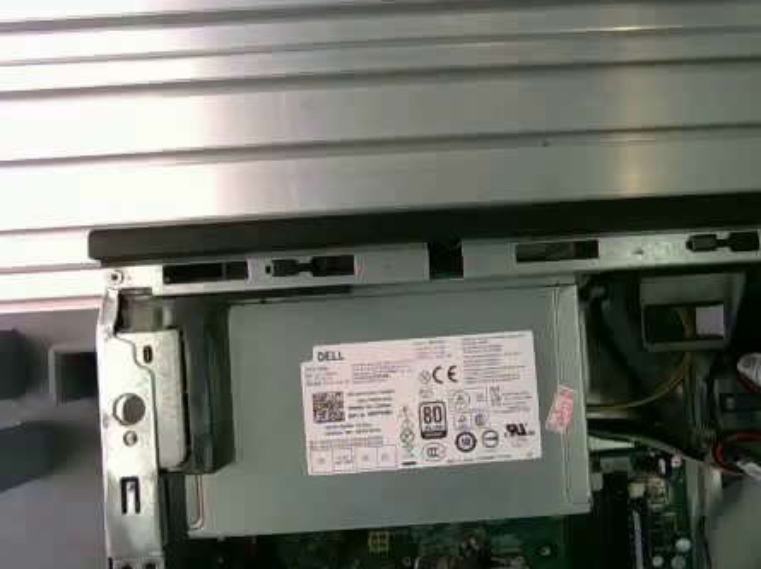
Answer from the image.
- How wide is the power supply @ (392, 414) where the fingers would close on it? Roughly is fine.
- 78 millimeters
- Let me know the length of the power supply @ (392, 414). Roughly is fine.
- 115 millimeters
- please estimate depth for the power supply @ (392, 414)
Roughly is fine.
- 222 millimeters
